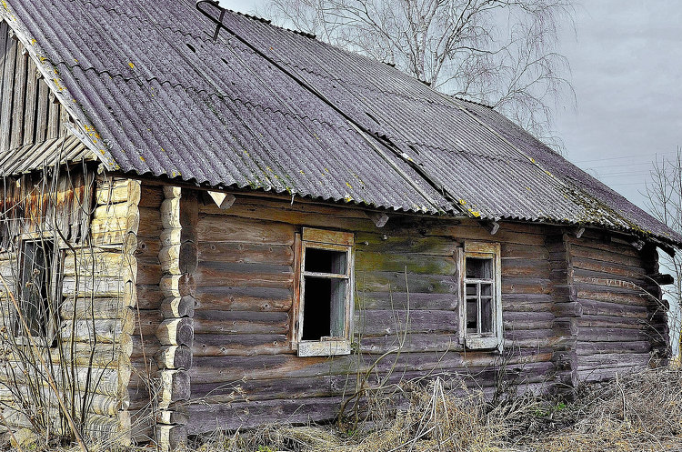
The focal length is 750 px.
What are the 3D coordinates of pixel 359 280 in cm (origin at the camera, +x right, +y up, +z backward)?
(22, -66, -930)

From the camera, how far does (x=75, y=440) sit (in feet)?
24.3

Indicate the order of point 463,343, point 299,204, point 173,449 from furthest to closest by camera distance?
point 463,343 → point 299,204 → point 173,449

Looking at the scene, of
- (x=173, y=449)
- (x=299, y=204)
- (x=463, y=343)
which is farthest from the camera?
(x=463, y=343)

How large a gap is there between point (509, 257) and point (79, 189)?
6.64 meters

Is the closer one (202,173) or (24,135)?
(202,173)

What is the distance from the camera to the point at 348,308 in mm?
9095

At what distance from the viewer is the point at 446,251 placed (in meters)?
10.6

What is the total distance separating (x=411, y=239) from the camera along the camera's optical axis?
10.1m

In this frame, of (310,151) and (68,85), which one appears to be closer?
(68,85)

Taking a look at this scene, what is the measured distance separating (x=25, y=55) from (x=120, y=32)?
1.23 meters

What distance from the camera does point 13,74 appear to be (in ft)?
30.9

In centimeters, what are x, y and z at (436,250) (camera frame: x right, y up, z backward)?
(130, -33, -1044)

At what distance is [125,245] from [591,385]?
29.1 ft

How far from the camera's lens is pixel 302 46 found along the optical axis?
14219 mm

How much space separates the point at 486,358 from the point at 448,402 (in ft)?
10.1

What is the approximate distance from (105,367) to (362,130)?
5258mm

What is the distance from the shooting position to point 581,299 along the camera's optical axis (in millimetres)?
12978

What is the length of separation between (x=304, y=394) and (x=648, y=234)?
8548mm

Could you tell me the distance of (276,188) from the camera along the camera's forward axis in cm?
764

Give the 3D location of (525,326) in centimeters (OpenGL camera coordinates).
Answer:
(281, -153, -1193)

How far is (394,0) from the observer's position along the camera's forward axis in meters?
22.4

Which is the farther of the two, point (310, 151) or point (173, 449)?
point (310, 151)
